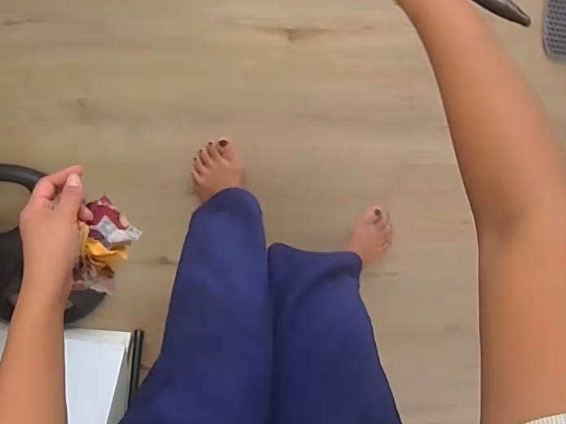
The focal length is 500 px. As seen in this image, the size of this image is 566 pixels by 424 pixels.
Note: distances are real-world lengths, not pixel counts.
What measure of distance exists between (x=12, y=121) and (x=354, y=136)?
0.68 metres

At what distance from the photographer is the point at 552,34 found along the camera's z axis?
35.74 inches

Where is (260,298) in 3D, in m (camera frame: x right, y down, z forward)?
(-0.030, 0.121, 0.698)

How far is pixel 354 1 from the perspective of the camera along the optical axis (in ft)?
2.83

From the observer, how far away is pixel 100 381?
3.030 ft

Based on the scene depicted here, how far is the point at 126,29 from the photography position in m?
0.82

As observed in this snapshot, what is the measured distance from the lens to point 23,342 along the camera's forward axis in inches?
14.63

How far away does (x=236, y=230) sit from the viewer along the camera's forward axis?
837 millimetres

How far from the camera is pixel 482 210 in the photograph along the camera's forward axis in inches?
12.14

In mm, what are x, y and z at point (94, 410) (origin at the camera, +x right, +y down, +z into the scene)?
(-331, 379, 835)

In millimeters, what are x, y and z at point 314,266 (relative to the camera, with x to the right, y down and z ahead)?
(64, 108, 998)

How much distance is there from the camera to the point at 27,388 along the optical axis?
349 millimetres

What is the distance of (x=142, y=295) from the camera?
1.12 metres
